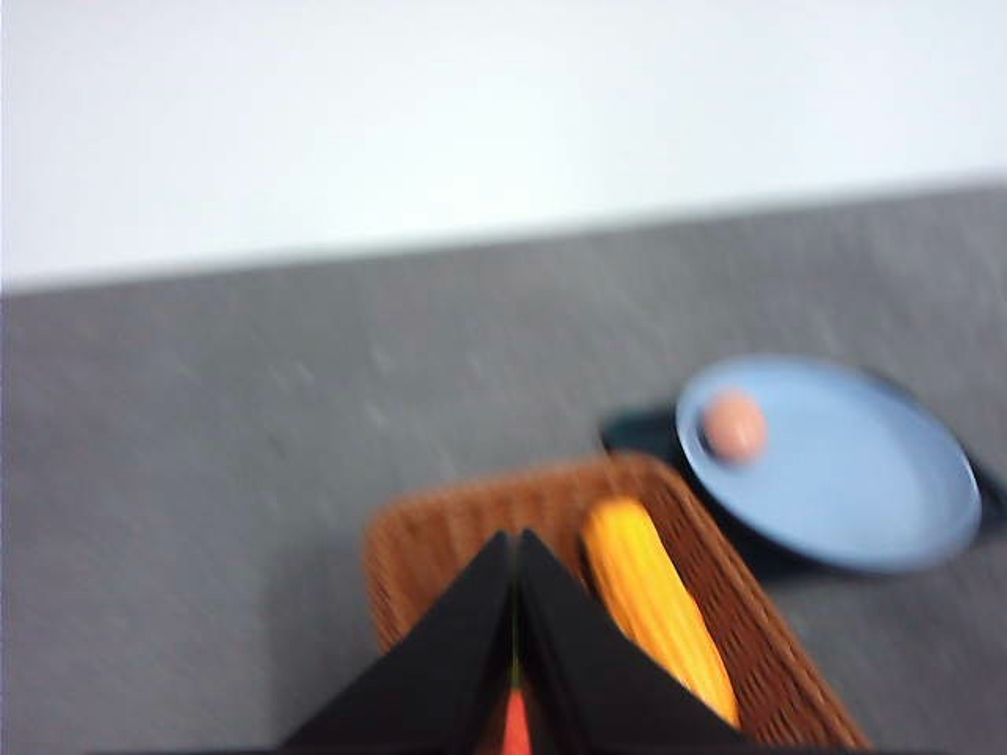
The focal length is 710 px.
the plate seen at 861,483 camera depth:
53 centimetres
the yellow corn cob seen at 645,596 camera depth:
38 centimetres
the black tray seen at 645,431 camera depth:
57 centimetres
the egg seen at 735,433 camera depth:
52 centimetres
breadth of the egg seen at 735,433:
5 centimetres
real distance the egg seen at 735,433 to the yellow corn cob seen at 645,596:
18 centimetres
